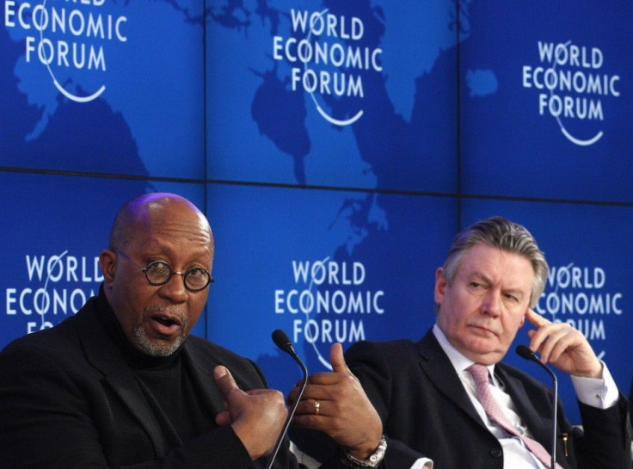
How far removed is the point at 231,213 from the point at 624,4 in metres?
3.11

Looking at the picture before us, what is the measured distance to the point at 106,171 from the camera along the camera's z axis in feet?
24.2

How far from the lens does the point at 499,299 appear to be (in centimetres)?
631

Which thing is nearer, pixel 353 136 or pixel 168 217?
pixel 168 217

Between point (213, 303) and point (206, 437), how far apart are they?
359 cm

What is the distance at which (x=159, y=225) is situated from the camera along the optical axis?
4570 millimetres

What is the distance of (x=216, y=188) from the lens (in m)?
7.83

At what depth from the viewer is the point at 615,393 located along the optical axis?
666 centimetres

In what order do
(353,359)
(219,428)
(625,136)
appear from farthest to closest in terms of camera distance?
1. (625,136)
2. (353,359)
3. (219,428)

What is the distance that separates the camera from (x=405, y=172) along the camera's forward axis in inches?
344

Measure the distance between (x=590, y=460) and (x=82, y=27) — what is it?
2.42 meters

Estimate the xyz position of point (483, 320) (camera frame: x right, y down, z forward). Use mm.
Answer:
(531, 273, 6289)

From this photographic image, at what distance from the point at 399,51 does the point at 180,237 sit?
4.31 meters

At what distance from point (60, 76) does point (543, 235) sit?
305 centimetres

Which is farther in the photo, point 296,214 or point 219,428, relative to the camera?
point 296,214

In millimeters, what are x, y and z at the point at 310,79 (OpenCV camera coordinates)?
(-27, -648, 8289)

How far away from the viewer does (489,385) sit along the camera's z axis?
20.9ft

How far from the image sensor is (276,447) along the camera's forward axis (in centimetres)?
407

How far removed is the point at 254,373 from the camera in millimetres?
5187

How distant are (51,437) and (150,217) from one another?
2.49 ft

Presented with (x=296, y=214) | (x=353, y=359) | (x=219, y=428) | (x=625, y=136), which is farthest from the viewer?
(x=625, y=136)

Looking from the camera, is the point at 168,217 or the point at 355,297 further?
the point at 355,297

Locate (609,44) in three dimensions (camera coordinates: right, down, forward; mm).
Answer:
(1466, -952, 9914)
